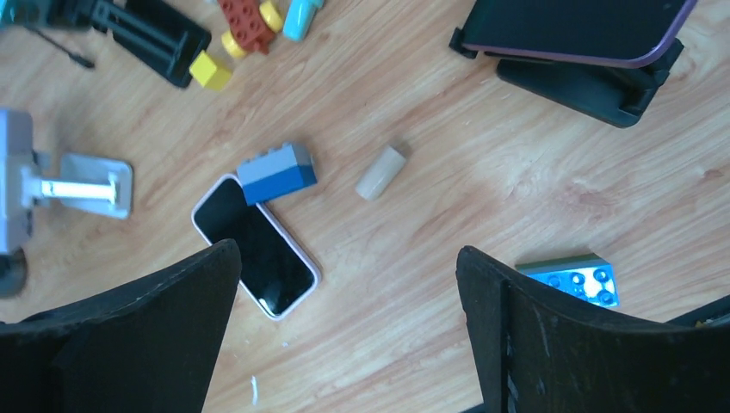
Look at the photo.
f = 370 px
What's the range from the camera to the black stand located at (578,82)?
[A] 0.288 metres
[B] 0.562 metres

A

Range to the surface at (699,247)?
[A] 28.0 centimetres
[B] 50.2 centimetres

A

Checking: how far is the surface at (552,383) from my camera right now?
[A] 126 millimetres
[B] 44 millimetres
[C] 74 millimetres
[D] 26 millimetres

C

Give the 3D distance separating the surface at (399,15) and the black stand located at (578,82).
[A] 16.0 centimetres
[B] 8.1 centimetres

A

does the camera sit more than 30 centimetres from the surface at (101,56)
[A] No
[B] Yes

B

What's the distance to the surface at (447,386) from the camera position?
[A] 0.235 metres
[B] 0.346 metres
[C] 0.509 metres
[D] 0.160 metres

B

